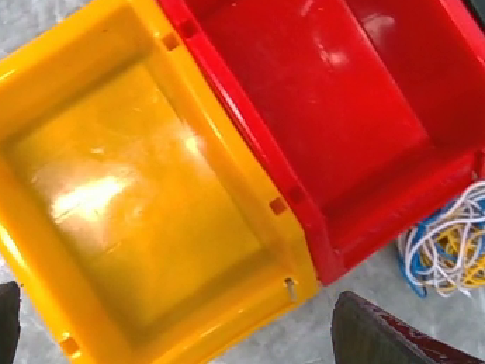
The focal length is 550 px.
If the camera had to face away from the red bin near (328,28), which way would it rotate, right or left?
left
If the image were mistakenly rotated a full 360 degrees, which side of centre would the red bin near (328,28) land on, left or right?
right
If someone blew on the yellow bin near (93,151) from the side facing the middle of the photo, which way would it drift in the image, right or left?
left
